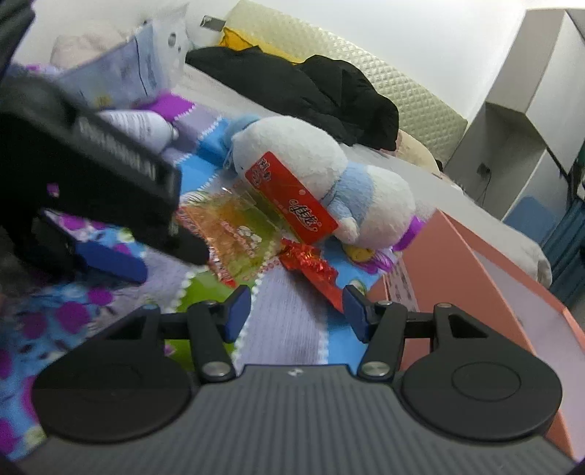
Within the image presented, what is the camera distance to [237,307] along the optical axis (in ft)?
0.342

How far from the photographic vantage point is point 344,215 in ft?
0.947

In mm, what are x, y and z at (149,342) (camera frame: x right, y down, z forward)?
(-42, 33, 64)

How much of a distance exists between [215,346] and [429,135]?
78.12 inches

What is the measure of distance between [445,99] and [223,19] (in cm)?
167.7

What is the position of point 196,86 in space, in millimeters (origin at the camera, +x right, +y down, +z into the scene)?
(-194, -272, 453)

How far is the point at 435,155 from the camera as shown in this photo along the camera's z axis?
1.742 meters

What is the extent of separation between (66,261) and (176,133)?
254 mm

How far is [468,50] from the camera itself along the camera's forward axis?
1403 mm

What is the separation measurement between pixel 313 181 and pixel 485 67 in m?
2.194

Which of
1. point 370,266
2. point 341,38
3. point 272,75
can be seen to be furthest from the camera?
point 341,38

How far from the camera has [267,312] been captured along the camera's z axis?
0.198 metres

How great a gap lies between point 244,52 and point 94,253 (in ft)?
2.068

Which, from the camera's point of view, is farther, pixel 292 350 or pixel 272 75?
pixel 272 75

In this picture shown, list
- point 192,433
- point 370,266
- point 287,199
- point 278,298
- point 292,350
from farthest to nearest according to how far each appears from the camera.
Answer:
1. point 370,266
2. point 287,199
3. point 278,298
4. point 292,350
5. point 192,433

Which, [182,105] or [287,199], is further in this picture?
[182,105]

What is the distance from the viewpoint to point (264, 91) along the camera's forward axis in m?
0.555

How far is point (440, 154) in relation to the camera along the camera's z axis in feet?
5.701

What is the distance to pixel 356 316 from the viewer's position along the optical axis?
0.104 meters

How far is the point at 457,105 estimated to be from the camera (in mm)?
1627

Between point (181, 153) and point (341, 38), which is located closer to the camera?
point (181, 153)

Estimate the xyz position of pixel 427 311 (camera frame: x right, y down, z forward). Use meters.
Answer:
(0.092, 0.059, 0.169)

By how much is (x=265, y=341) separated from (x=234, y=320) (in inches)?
3.47
